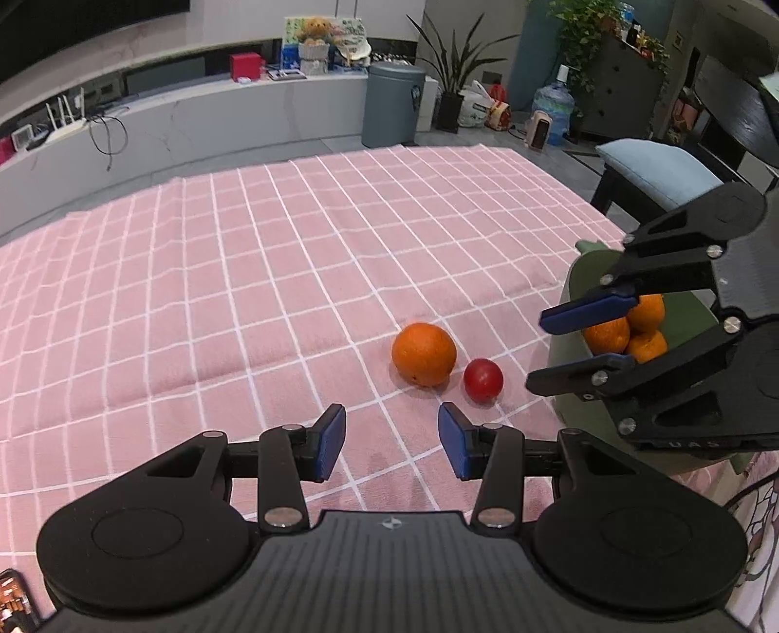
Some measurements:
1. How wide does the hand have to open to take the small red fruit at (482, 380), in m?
0.030 meters
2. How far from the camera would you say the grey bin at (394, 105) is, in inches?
52.1 inches
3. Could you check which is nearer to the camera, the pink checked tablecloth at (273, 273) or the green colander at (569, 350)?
The green colander
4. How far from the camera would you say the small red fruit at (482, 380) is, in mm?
239 millimeters
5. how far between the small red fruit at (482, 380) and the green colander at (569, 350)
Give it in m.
0.063 meters
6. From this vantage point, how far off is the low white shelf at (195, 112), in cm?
113.0 centimeters
